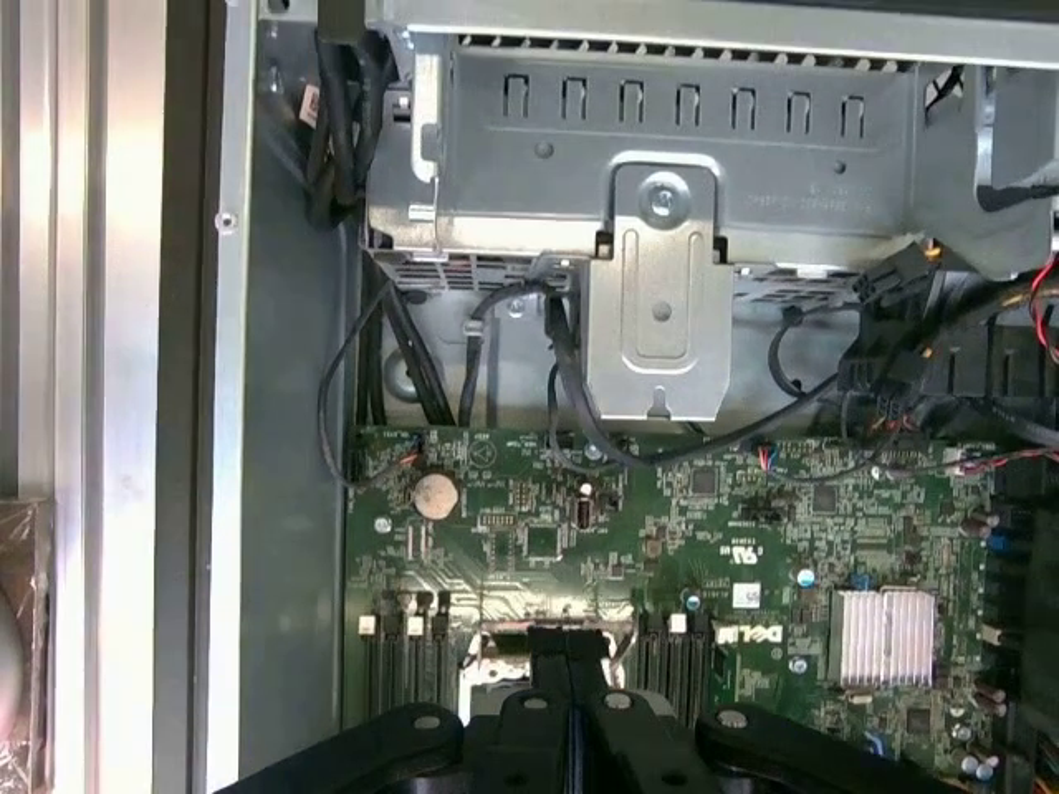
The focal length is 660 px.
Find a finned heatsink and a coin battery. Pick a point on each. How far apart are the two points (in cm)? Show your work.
Finned heatsink: at (889, 636), depth ~ 30.4 cm
Coin battery: at (434, 490), depth ~ 29.3 cm
Gap across the image ~ 22.3 cm
Depth gap = 30.4 - 29.3 = 1.1 cm
Distance = sqrt(gap across the image**2 + depth gap**2) = sqrt(22.3**2 + 1.1**2) = 22.3 cm
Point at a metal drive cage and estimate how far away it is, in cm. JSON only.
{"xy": [662, 248], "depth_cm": 21.9}
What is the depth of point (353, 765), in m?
0.092
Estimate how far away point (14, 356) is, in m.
0.311
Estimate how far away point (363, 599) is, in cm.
29.9
